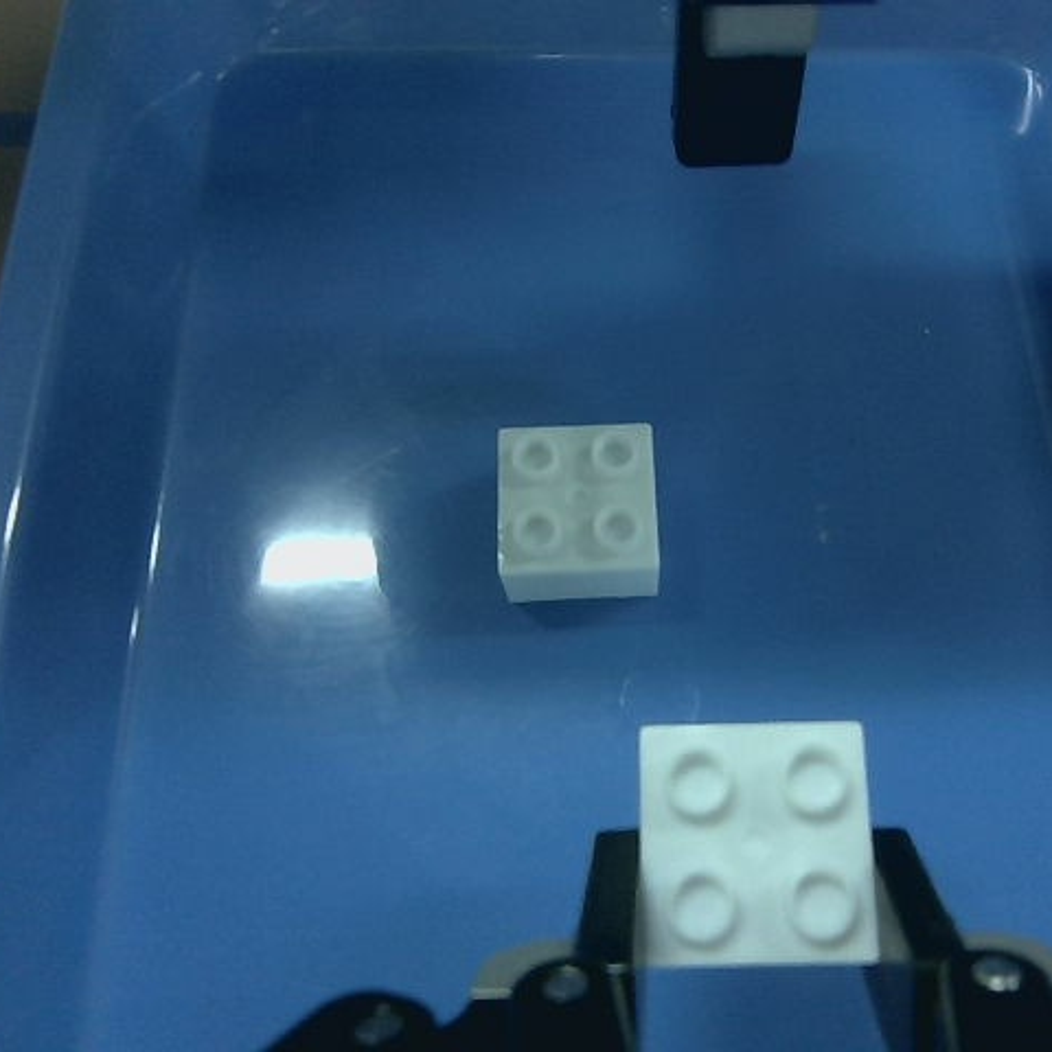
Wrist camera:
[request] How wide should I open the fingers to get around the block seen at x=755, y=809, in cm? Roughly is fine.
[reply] 3 cm.
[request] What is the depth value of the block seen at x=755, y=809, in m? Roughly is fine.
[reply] 0.14 m.
